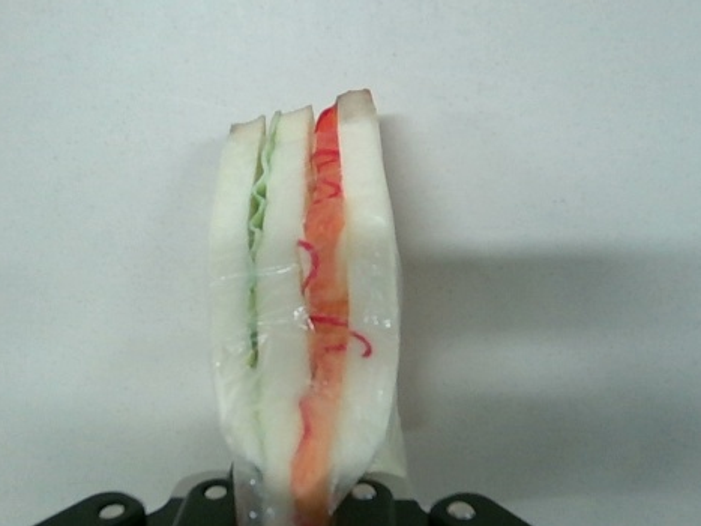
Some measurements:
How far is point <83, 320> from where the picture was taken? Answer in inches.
9.0

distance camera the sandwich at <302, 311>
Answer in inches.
5.5

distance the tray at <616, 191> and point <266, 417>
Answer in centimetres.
15.2

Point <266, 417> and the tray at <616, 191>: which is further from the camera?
tray at <616, 191>

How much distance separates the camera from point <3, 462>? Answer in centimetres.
24.4

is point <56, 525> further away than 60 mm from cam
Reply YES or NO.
YES

